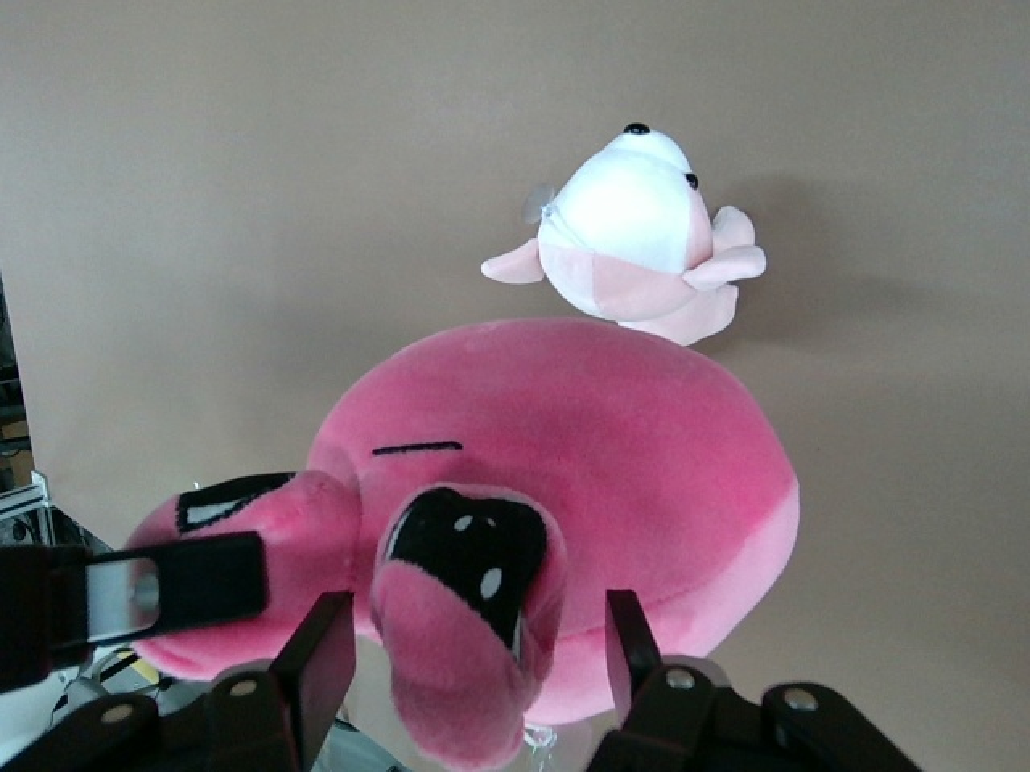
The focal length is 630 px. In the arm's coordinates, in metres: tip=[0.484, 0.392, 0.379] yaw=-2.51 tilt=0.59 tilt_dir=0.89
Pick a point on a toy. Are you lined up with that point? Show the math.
Toy: pixel (612, 436)
Spot straight below the gripper: (478, 615)
Gap right in the picture ≈ 0.018 m
Gap up in the picture ≈ 0.040 m
Picture right, in the arm's axes = (cos(yaw), sin(yaw)) = (cos(-2.51), sin(-2.51)) = (-0.807, -0.590)
Picture up, in the arm's axes = (-sin(yaw), cos(yaw)) = (0.590, -0.807)
Move = gap right · picture right + gap up · picture up = 0.018 · (-0.807, -0.590) + 0.040 · (0.590, -0.807) = (0.009, -0.043) m
Goal = tip + move = (0.484, 0.392) + (0.009, -0.043) = (0.493, 0.349) m
Length of the move = √(0.009² + (-0.043)²) = 0.044 m
Lined up (within 0.02 m)? 0.044 ≥ 0.02, so no
